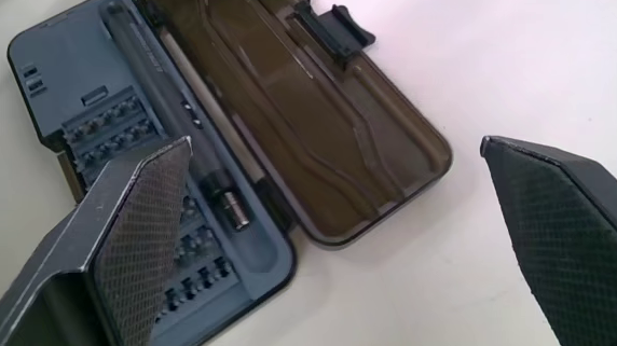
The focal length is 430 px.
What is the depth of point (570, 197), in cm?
6.8
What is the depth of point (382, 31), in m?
0.248
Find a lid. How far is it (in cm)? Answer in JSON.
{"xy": [344, 144], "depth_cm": 20.9}
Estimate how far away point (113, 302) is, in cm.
6.0
